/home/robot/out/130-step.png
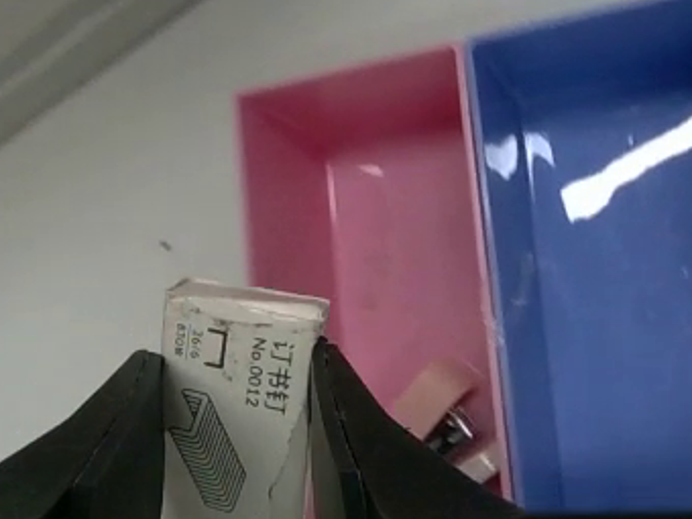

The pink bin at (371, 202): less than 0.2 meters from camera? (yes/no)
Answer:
No
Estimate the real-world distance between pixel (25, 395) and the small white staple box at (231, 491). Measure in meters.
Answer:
0.274 meters
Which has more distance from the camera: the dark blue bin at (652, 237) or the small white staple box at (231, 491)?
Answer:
The dark blue bin
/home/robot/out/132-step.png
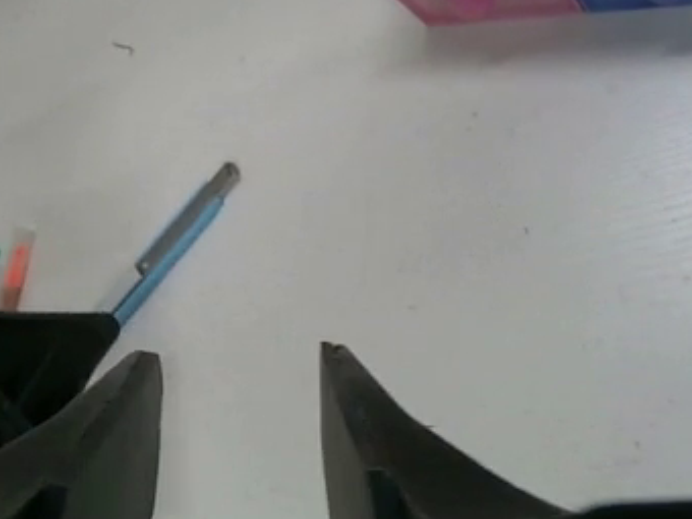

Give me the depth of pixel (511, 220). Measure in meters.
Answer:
0.348 meters
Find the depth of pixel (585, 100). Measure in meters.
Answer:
0.340 meters
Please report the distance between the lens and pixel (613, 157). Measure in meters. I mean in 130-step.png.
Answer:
0.276 meters
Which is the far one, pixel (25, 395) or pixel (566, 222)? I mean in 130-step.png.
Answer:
Pixel (25, 395)
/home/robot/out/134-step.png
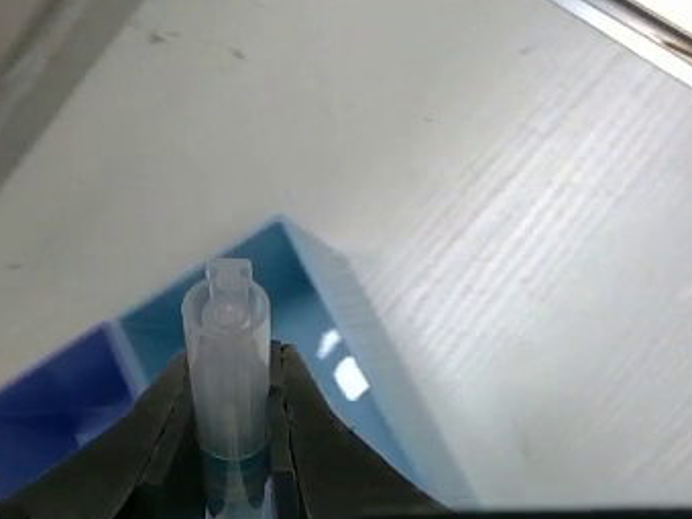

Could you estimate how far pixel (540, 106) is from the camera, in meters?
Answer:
0.326 meters
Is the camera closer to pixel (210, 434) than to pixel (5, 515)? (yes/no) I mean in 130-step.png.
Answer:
No
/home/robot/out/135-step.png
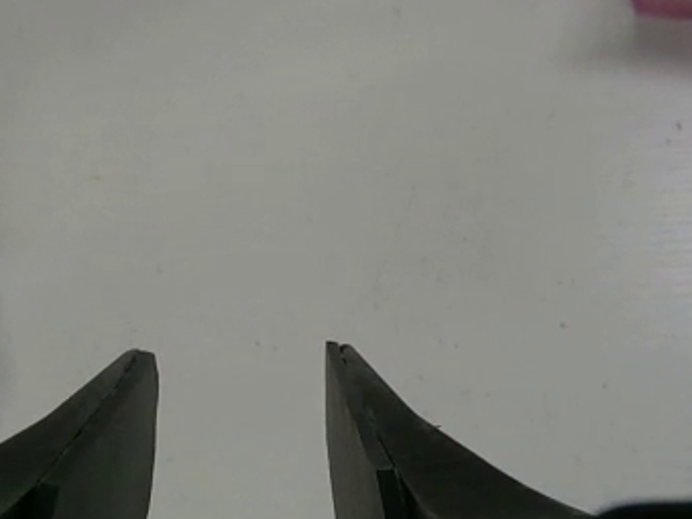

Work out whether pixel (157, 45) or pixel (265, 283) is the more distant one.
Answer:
Pixel (157, 45)
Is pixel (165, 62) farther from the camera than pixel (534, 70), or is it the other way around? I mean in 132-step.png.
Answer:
Pixel (165, 62)
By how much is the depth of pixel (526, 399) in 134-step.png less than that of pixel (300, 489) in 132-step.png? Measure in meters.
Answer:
0.067 meters
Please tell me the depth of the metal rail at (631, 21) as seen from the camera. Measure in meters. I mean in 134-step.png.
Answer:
0.329 meters
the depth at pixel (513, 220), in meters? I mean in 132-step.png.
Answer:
0.347 meters
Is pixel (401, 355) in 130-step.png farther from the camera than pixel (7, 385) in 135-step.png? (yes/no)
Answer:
No
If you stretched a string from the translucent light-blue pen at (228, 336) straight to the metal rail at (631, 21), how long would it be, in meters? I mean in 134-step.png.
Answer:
0.277 meters
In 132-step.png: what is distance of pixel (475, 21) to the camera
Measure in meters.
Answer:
0.371 meters
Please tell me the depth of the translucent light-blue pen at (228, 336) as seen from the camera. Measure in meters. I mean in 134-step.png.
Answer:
0.107 meters
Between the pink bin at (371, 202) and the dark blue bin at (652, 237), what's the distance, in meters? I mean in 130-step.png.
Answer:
0.097 meters
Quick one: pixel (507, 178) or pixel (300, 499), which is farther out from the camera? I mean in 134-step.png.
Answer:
Pixel (507, 178)
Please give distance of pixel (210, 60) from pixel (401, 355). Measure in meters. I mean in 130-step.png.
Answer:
0.150 meters
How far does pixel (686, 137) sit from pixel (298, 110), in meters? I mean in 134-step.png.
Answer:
0.155 meters
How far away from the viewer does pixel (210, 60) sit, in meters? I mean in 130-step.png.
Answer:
0.341 meters
